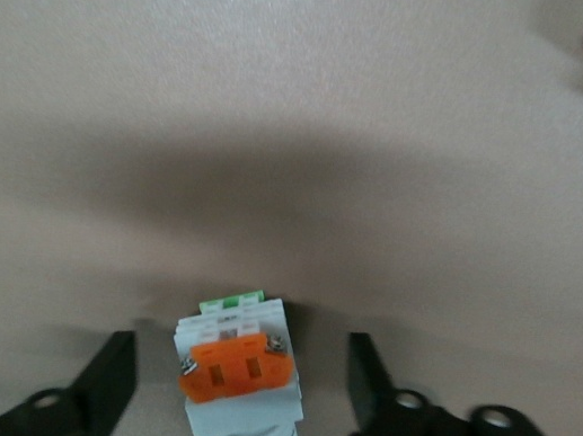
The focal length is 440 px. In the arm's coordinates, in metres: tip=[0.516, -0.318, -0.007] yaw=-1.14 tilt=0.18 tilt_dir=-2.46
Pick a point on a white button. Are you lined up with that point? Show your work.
White button: at (237, 375)
Where the gripper would land: (242, 349)
Offset right in the picture: about -0.001 m
Offset up in the picture: about 0.005 m (as if seen from straight overhead; perspective puts the point's pixel below the landing spot)
Picture right, in the arm's axes = (cos(yaw), sin(yaw)) = (cos(-1.14), sin(-1.14)) = (0.418, -0.909)
Picture up, in the arm's axes = (-sin(yaw), cos(yaw)) = (0.909, 0.418)
Move = offset right * picture right + offset up * picture up = -0.001 * (0.418, -0.909) + 0.005 * (0.909, 0.418) = (0.004, 0.003) m
Goal = tip + move = (0.516, -0.318) + (0.004, 0.003) = (0.520, -0.315) m
Distance to move = sqrt(0.004^2 + 0.003^2) = 0.005 m
Lined up (within 0.02 m)? 0.005 < 0.02, so yes
